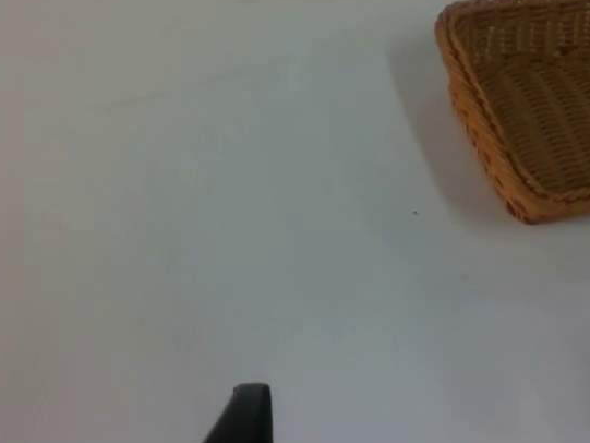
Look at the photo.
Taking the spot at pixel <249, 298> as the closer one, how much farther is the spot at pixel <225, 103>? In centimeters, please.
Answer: Around 8.5cm.
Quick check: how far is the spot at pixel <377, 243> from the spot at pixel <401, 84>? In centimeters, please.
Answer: Around 15.4cm.
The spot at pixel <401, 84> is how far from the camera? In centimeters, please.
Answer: Around 56.2cm.
